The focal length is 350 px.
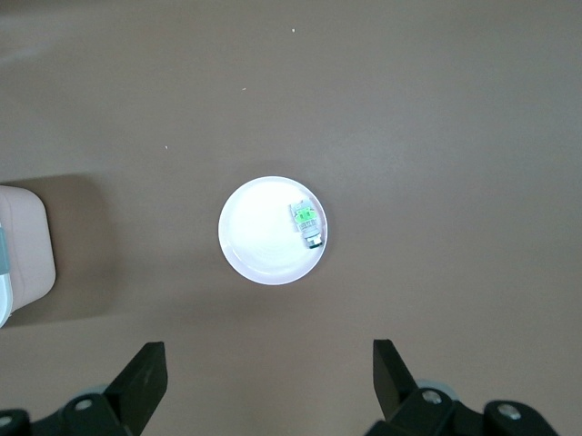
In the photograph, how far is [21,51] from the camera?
0.603 m

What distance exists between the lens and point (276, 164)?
60.5cm

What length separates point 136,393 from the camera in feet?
0.396

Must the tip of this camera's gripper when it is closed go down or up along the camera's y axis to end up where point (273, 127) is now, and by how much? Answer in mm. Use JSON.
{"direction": "up", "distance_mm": 217}

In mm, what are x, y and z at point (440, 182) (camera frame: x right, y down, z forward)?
(252, -64, 601)

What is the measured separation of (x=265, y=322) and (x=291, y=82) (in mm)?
418

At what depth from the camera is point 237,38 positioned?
0.593m

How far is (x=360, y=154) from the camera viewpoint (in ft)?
1.971

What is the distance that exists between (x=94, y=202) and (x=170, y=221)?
0.140 metres

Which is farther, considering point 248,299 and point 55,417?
point 248,299

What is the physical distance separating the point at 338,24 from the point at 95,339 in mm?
699

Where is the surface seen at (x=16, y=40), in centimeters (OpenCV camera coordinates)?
(-47.6, -30.8, 60.2)

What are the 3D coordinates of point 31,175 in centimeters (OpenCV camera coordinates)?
(-46.2, -7.7, 61.5)

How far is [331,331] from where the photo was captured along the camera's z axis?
621 millimetres

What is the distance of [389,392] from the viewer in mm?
124

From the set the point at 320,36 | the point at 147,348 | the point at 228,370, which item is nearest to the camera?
the point at 147,348

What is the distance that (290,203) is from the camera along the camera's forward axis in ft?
1.973

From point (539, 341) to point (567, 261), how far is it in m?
0.149

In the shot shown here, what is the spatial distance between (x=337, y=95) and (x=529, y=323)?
0.520 m

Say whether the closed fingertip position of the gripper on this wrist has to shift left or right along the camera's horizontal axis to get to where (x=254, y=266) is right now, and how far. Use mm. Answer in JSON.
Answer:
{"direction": "left", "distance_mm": 57}

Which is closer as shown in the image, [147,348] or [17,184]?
[147,348]

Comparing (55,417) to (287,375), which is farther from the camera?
(287,375)

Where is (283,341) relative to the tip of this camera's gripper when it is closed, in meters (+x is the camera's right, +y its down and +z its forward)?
(-0.007, 0.156, 0.460)

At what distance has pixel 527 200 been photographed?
59.9 centimetres

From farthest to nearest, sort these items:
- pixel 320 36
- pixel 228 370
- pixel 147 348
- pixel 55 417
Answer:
pixel 228 370 > pixel 320 36 > pixel 147 348 > pixel 55 417

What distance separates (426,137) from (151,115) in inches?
18.65

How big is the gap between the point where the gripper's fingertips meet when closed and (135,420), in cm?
6.3
